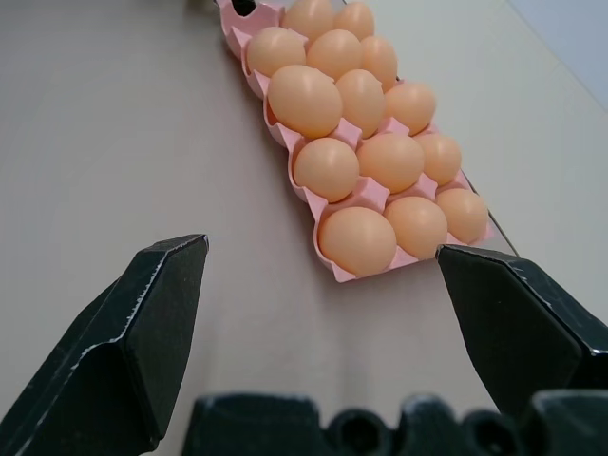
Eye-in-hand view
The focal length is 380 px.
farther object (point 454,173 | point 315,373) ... point 454,173
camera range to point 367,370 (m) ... 0.197
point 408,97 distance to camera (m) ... 0.274
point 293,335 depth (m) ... 0.192
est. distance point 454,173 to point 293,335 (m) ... 0.162
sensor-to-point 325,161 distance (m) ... 0.214
